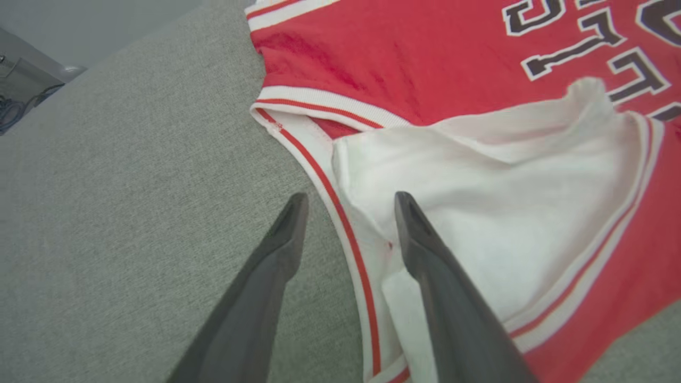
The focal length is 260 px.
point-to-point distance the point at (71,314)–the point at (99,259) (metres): 0.036
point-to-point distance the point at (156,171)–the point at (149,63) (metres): 0.104
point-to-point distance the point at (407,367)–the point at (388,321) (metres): 0.019
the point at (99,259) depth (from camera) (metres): 0.152
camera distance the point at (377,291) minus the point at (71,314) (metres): -0.024
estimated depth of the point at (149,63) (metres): 0.202
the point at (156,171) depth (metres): 0.162
